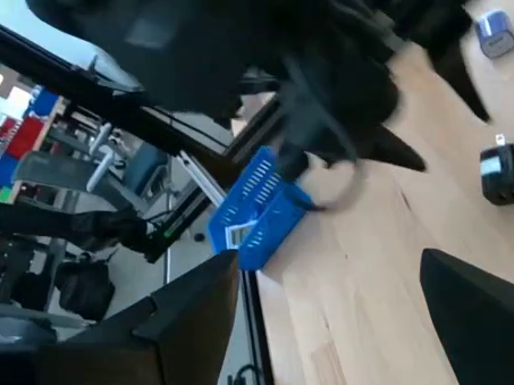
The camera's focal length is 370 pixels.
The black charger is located 23.8 centimetres from the end effector's fingertips.
